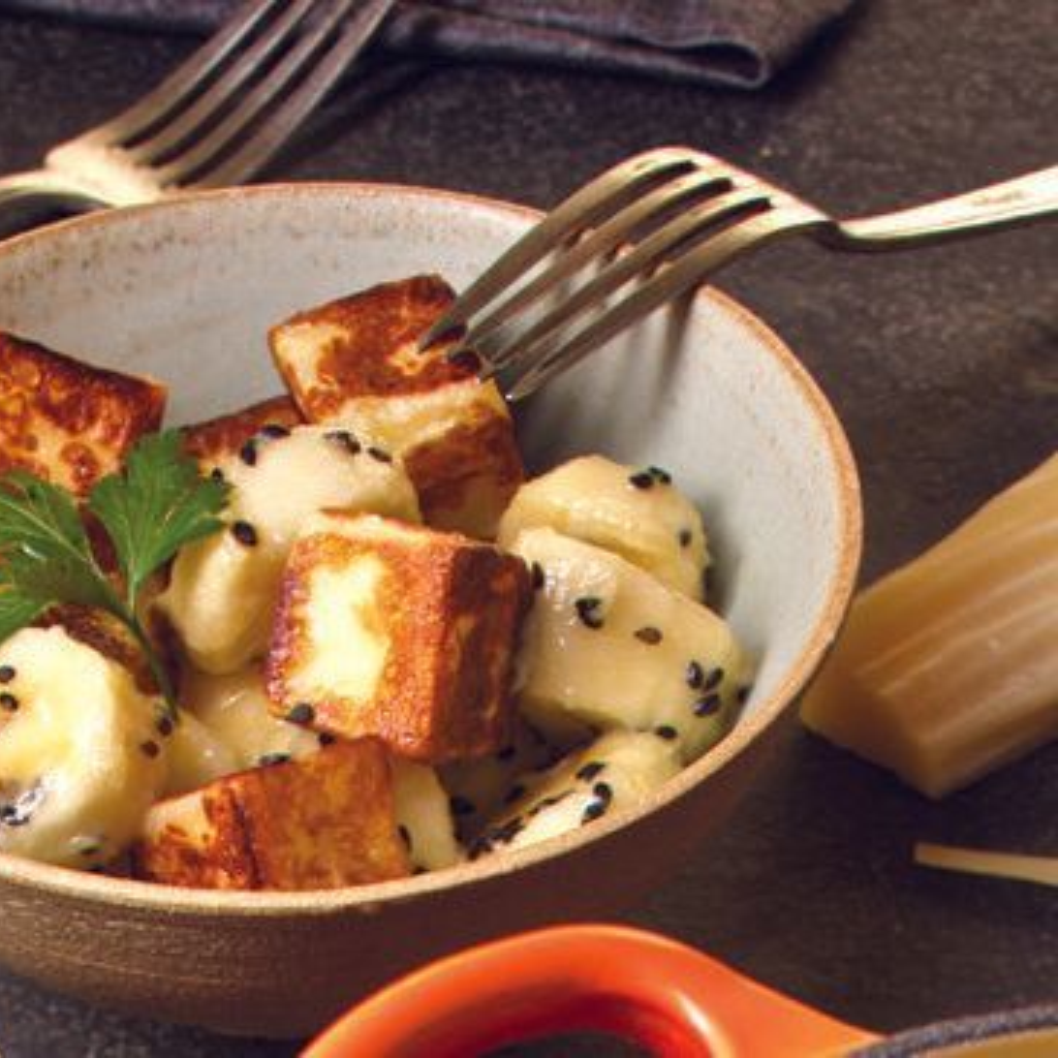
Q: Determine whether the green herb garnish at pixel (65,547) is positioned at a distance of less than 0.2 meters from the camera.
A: no
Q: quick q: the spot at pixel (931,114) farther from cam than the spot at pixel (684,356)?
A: yes
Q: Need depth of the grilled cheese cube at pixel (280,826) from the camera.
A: roughly 0.453 meters
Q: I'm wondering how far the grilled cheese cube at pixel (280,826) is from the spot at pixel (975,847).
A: roughly 0.113 meters
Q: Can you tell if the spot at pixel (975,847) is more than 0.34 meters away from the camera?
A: yes
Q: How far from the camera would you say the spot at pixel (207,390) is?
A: roughly 0.559 meters
